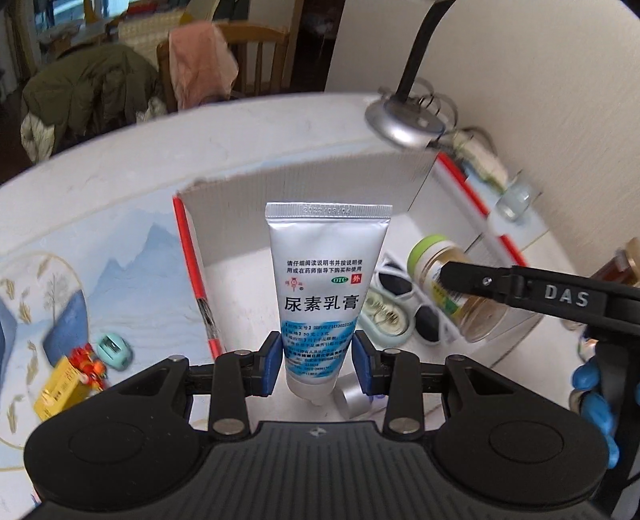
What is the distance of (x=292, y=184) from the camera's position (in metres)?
0.27

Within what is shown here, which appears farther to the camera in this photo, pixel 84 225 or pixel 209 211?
pixel 84 225

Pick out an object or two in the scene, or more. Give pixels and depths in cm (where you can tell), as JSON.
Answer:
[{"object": "cream tube", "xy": [325, 296], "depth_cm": 11.5}, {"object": "yellow carton", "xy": [60, 386]}]

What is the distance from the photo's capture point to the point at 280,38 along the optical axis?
807 millimetres

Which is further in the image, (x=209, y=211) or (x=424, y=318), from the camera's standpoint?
(x=424, y=318)

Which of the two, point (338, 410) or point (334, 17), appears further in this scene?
point (334, 17)

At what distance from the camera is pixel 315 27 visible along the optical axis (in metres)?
2.48

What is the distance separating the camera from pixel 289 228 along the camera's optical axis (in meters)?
0.10

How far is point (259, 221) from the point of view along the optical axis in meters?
0.29

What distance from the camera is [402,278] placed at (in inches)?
12.80

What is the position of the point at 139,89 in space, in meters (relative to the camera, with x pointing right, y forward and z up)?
(-0.620, 0.778, 0.620)

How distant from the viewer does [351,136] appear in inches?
18.90

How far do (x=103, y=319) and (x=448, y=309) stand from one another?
1.053 ft

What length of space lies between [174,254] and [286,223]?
258 mm

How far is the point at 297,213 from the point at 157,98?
113.6cm

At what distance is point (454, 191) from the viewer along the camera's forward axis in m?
0.30

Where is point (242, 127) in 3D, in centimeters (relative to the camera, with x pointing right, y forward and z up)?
(-12.3, 44.6, 23.0)

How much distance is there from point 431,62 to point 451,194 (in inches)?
22.32
